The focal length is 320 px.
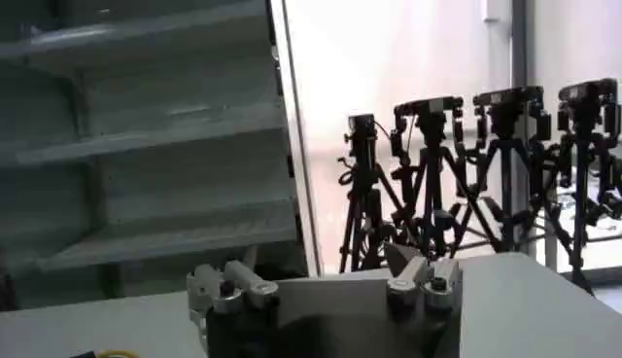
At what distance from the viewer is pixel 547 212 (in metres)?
1.07

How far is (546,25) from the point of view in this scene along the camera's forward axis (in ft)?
4.76

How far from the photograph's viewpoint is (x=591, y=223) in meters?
1.13

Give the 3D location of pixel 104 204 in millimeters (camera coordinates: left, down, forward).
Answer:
(937, 86, 1421)

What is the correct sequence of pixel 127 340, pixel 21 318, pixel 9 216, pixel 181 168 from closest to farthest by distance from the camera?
pixel 127 340 < pixel 21 318 < pixel 9 216 < pixel 181 168

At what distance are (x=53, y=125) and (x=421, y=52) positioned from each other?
1.59 m

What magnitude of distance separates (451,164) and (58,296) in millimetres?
1518

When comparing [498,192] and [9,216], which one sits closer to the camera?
[9,216]

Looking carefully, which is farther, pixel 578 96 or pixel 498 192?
pixel 498 192

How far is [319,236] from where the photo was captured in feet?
5.01

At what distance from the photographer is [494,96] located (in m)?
1.15

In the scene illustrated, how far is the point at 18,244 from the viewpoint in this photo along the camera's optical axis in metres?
1.05

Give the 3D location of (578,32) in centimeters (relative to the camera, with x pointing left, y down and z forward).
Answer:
(-120.4, -69.5, 145.5)

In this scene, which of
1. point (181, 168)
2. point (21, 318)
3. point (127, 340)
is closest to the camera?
point (127, 340)

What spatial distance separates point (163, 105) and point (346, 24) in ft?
2.92

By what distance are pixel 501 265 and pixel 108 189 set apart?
1515mm

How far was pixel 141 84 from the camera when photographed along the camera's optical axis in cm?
137.4

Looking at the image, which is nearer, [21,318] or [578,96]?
[21,318]

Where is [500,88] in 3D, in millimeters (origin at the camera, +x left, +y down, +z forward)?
(-897, -470, 1547)

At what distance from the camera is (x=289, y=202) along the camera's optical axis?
1354mm

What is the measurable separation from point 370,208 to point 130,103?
3.682 ft

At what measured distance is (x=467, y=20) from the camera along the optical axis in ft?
4.86

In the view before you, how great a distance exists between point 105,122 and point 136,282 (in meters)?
0.73
